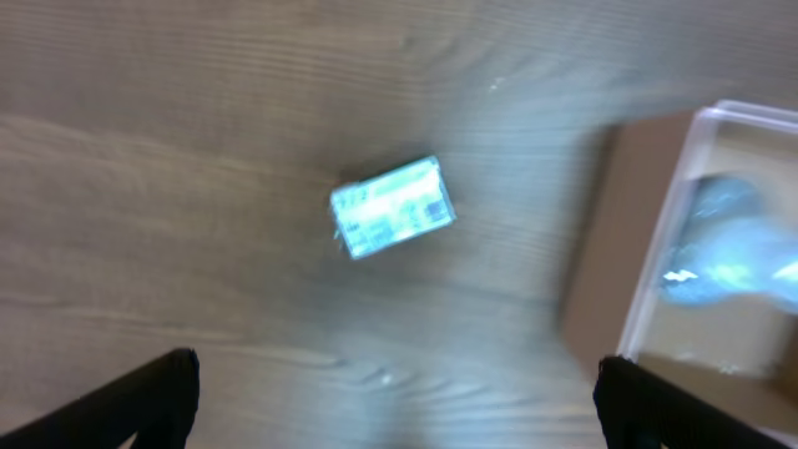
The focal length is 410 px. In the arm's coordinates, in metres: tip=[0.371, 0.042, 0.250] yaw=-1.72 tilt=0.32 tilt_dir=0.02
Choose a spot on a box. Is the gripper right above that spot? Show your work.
Box: pixel (718, 347)
Going straight down, the gripper lands at: (415, 228)
Error right in the picture: about 0.262 m
Error up in the picture: about -0.103 m
Picture right, in the arm's axes = (cos(yaw), sin(yaw)) = (cos(-1.72), sin(-1.72)) = (-0.149, -0.989)
Picture up, in the arm's axes = (-sin(yaw), cos(yaw)) = (0.989, -0.149)
Move = error right * picture right + error up * picture up = 0.262 * (-0.149, -0.989) + (-0.103) * (0.989, -0.149) = (-0.141, -0.244) m
Goal = tip + move = (0.371, 0.042) + (-0.141, -0.244) = (0.230, -0.202) m
Distance to move = sqrt((-0.141)^2 + (-0.244)^2) = 0.282 m
Lined up (within 0.02 m)? 0.282 >= 0.02, so no
